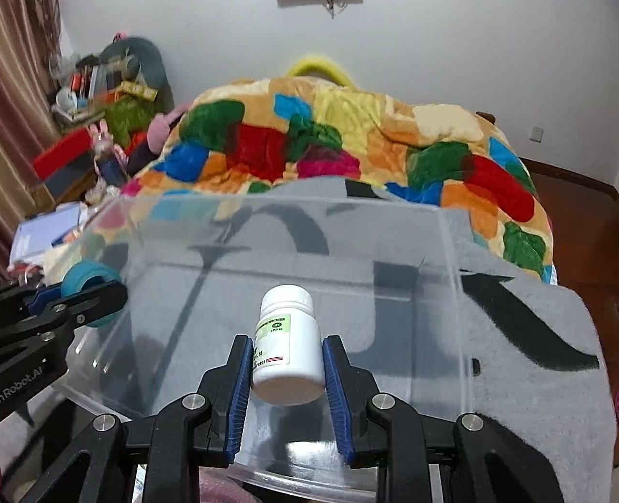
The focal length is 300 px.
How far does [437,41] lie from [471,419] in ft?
5.420

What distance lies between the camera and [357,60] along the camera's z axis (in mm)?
1303

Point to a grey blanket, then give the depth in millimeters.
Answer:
(531, 338), 173 millimeters

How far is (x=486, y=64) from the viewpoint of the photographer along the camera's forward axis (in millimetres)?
1128

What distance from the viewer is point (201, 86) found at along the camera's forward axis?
4.922 feet

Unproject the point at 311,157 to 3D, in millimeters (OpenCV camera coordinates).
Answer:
(7, -209, 644)

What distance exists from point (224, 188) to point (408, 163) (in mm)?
403

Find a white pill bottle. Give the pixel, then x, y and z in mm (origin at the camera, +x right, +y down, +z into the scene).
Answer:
[287,346], at (-8, 35, 108)

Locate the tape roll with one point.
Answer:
(88, 283)

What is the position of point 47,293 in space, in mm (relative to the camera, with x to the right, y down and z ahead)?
(-150, 21, 121)

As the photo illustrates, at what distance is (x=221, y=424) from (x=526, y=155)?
204.7 centimetres

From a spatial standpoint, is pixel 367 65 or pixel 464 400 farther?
pixel 367 65

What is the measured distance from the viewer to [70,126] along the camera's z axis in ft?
4.050

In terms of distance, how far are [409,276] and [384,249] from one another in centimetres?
3.2

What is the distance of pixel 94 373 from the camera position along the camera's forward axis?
174 mm

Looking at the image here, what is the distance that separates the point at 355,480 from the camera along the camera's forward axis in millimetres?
124

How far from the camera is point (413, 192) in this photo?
1.896 feet

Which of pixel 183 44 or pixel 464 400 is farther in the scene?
pixel 183 44

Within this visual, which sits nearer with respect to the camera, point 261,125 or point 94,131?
point 261,125

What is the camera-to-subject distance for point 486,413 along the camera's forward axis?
0.141 meters
